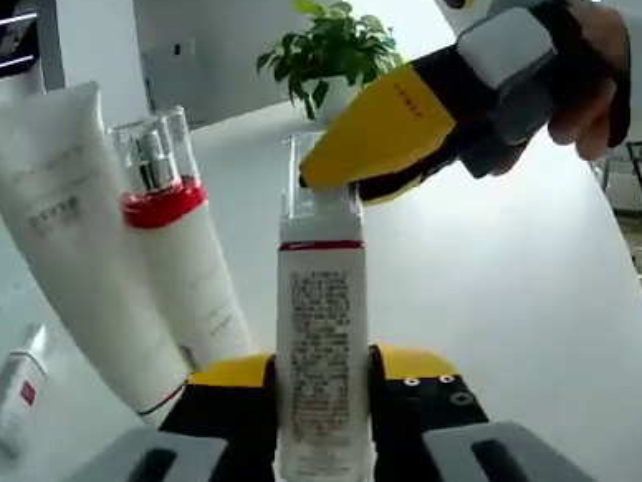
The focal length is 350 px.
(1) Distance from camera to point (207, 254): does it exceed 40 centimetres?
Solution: no
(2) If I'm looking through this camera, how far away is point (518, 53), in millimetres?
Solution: I'd estimate 83 millimetres.
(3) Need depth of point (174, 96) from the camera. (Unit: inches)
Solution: Its depth is about 120.8 inches.
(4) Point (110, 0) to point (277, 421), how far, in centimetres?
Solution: They're about 318.1 centimetres apart.
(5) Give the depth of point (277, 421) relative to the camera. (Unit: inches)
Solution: Roughly 3.7 inches from the viewpoint.
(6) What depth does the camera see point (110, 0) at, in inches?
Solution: Looks like 76.6 inches.
